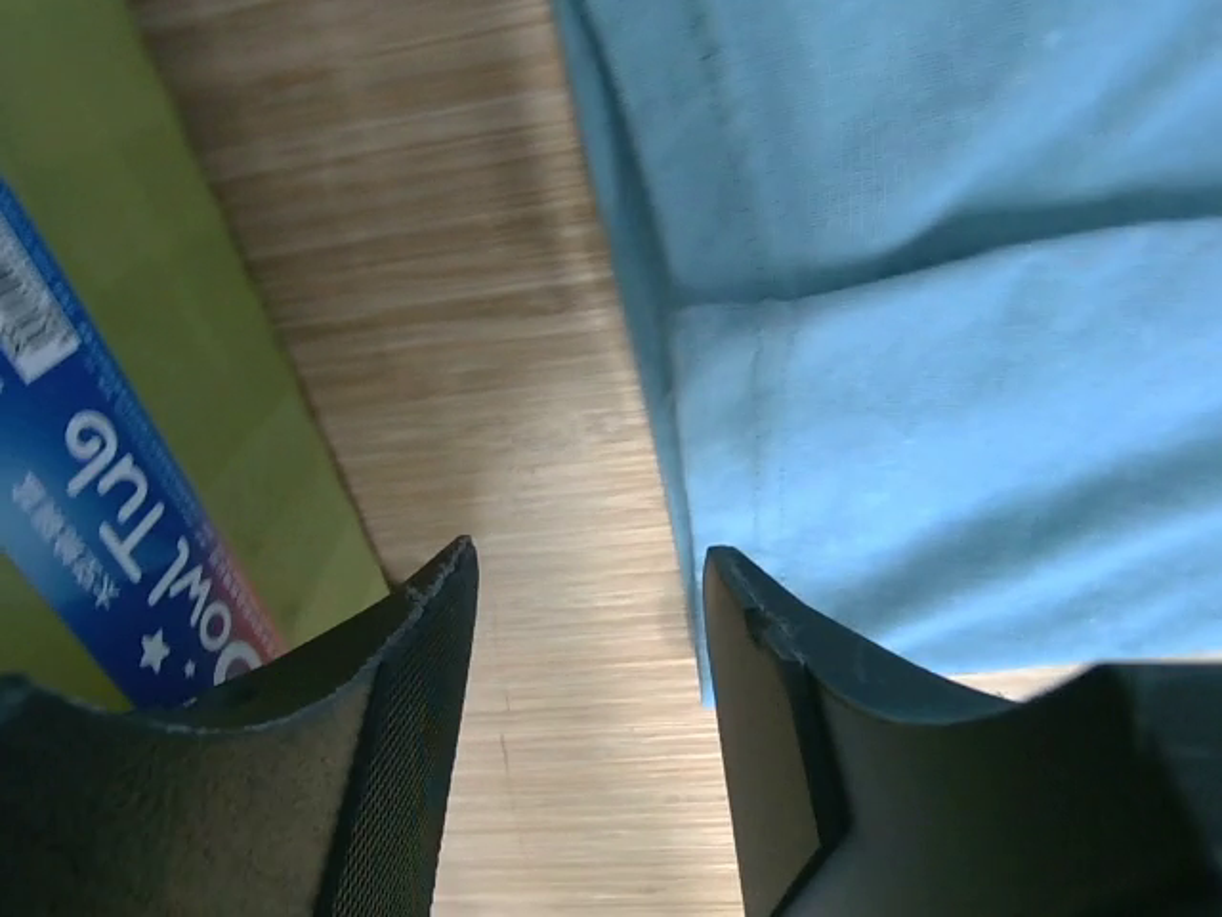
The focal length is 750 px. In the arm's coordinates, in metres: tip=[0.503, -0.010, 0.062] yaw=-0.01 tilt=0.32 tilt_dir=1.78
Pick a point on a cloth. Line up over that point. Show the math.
Cloth: at (923, 218)
Where the gripper would land: (609, 442)
Offset right in the picture ≈ 0.063 m
Offset up in the picture ≈ 0.057 m
Picture right, in the arm's axes = (cos(yaw), sin(yaw)) = (cos(-0.01), sin(-0.01)) = (1.000, -0.010)
Picture up, in the arm's axes = (-sin(yaw), cos(yaw)) = (0.010, 1.000)
Move = offset right × picture right + offset up × picture up = 0.063 × (1.000, -0.010) + 0.057 × (0.010, 1.000) = (0.064, 0.056) m
New position = tip + move = (0.503, -0.010) + (0.064, 0.056) = (0.567, 0.046) m
Length of the move = √(0.064² + 0.056²) = 0.085 m
Lined up before moving (within 0.02 m)? 0.085 ≥ 0.02, so no
